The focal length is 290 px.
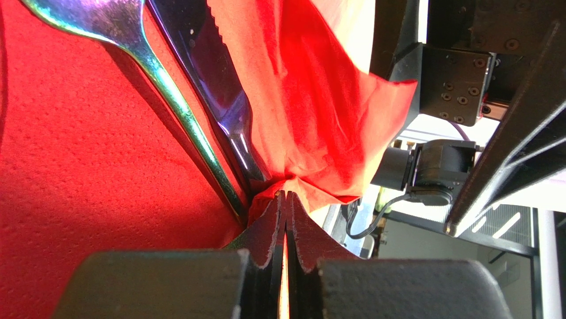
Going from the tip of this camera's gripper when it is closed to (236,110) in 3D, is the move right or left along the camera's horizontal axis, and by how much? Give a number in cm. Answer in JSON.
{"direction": "left", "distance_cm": 1.8}

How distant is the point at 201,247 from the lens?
0.110 metres

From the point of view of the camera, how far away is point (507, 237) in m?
3.693

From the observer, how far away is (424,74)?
18.0 cm

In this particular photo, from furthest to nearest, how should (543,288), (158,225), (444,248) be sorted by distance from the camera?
(444,248)
(543,288)
(158,225)

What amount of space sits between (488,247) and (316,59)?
186.46 inches

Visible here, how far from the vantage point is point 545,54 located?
11.2cm

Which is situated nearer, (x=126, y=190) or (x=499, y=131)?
(x=126, y=190)

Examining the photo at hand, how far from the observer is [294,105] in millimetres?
133

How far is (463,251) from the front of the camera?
3881 mm

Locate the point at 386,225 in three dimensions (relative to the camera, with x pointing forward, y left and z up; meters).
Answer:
(4.260, -1.483, -0.942)

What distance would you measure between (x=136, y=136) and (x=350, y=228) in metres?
0.353

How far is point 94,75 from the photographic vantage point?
2.42 inches

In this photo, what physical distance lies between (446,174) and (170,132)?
366 millimetres

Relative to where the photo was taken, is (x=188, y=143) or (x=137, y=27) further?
(x=188, y=143)

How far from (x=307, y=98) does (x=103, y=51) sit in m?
0.083

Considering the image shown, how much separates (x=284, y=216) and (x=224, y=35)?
0.218 feet

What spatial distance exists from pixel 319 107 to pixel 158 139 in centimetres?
7.3

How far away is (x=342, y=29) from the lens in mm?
214

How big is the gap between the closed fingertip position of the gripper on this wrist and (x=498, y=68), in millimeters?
137

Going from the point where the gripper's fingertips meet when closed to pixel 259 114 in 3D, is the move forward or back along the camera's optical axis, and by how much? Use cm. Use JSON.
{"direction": "back", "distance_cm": 2.6}

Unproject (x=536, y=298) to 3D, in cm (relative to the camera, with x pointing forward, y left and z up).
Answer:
(316.4, -277.1, -151.1)

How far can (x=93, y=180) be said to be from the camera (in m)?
0.066

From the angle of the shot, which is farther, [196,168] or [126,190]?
[196,168]

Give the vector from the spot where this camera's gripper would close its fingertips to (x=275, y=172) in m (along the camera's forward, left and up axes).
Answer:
(-0.003, 0.005, 0.014)

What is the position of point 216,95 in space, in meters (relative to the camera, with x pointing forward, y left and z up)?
(0.096, 0.024, 0.022)

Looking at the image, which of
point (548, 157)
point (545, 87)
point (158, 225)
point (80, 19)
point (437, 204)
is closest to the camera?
point (80, 19)
